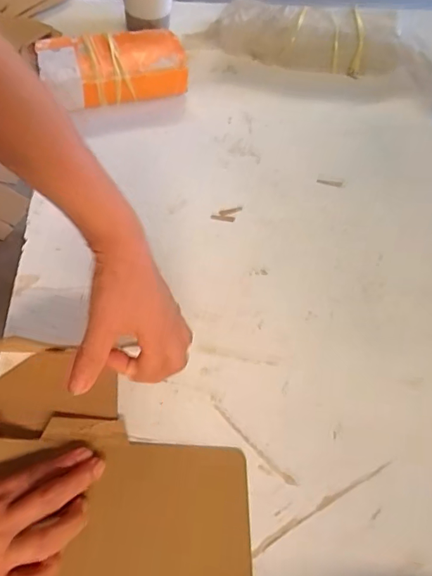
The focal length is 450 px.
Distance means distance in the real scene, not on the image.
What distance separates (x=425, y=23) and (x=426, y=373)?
2.549 ft

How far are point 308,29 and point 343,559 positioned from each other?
0.739 m

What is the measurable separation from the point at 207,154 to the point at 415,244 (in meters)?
0.303

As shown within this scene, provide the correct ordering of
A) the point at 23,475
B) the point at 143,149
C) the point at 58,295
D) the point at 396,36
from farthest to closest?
the point at 396,36 → the point at 143,149 → the point at 58,295 → the point at 23,475

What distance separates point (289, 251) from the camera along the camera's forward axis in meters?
0.570

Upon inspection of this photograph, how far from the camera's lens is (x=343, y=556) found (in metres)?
0.431

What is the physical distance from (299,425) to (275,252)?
199 millimetres

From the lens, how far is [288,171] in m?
0.632

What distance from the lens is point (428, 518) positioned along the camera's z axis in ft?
1.476

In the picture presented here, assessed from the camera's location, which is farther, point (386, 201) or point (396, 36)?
point (396, 36)

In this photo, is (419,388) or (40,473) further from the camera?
(419,388)

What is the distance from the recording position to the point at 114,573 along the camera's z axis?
1.307 ft

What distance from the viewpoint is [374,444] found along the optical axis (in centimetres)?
47.6

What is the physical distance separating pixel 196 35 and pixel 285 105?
8.96 inches

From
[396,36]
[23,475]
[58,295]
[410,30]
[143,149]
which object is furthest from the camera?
[410,30]

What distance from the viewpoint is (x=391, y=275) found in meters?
0.567

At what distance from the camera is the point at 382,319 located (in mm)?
534

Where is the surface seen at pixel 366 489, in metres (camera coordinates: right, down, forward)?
(0.135, 0.179, 0.457)

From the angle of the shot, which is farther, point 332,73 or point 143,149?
point 332,73

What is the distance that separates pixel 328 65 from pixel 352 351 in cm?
52.3

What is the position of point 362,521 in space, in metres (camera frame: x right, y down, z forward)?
(0.127, 0.200, 0.445)

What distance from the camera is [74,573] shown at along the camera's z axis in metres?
0.393

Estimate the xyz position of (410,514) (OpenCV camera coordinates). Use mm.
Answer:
(171, 196, 451)
